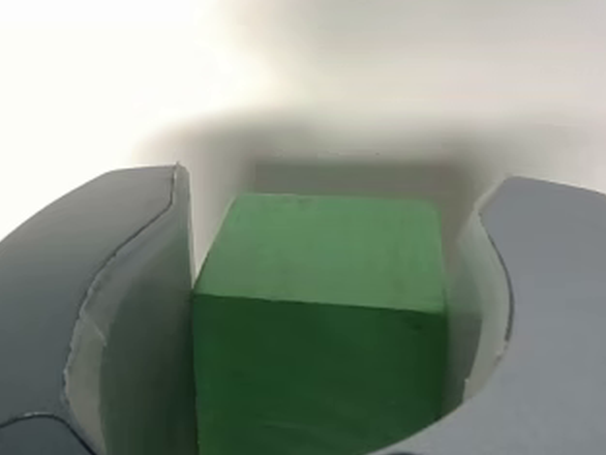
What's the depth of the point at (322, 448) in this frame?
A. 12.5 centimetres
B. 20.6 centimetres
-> A. 12.5 centimetres
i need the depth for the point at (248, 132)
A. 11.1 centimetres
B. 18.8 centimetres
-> B. 18.8 centimetres
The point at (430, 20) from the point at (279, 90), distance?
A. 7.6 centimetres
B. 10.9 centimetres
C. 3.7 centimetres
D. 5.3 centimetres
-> C. 3.7 centimetres
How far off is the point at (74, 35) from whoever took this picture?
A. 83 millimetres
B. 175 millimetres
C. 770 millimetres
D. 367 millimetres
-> B. 175 millimetres
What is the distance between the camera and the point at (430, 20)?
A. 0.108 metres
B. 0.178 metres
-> B. 0.178 metres
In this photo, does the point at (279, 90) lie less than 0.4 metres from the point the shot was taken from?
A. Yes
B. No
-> A. Yes
